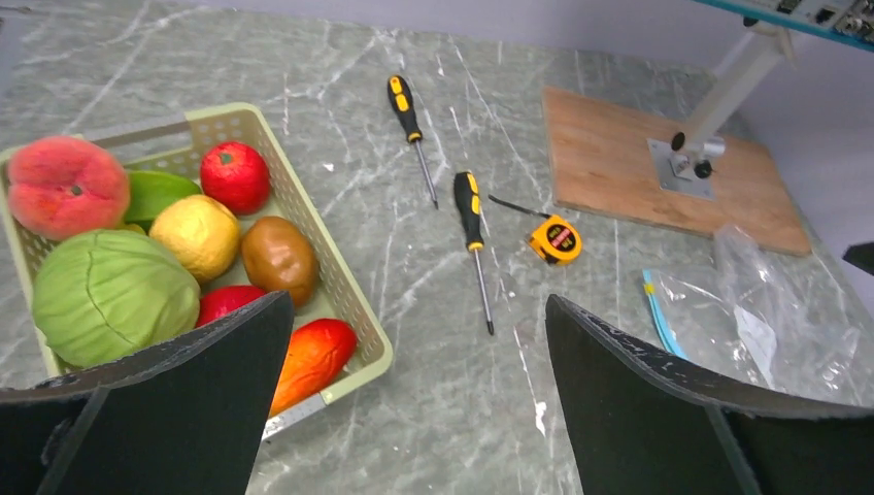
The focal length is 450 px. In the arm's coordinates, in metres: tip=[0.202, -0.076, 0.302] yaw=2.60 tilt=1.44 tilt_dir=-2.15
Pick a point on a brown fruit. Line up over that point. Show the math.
Brown fruit: at (280, 262)
Where the gripper would land: (331, 434)
Gap right in the picture ≈ -0.067 m
Gap up in the picture ≈ 0.128 m
Picture right, in the arm's axes = (cos(yaw), sin(yaw)) = (cos(2.60), sin(2.60)) = (-0.857, 0.516)
Picture up, in the arm's axes = (-sin(yaw), cos(yaw)) = (-0.516, -0.857)
Move = gap right × picture right + gap up × picture up = -0.067 × (-0.857, 0.516) + 0.128 × (-0.516, -0.857) = (-0.009, -0.144) m
Goal = tip + move = (0.202, -0.076) + (-0.009, -0.144) = (0.193, -0.220) m
Length of the move = √((-0.009)² + (-0.144)²) = 0.144 m
Lined up already (within 0.02 m)? 0.144 ≥ 0.02, so no
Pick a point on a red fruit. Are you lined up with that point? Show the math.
Red fruit: at (235, 174)
Where the gripper would land: (331, 434)
Gap right in the picture ≈ -0.123 m
Gap up in the picture ≈ 0.211 m
Picture right, in the arm's axes = (cos(yaw), sin(yaw)) = (cos(2.60), sin(2.60)) = (-0.857, 0.516)
Picture up, in the arm's axes = (-sin(yaw), cos(yaw)) = (-0.516, -0.857)
Move = gap right × picture right + gap up × picture up = -0.123 × (-0.857, 0.516) + 0.211 × (-0.516, -0.857) = (-0.003, -0.244) m
Goal = tip + move = (0.202, -0.076) + (-0.003, -0.244) = (0.199, -0.320) m
Length of the move = √((-0.003)² + (-0.244)²) = 0.244 m
Lined up (within 0.02 m)? 0.244 ≥ 0.02, so no
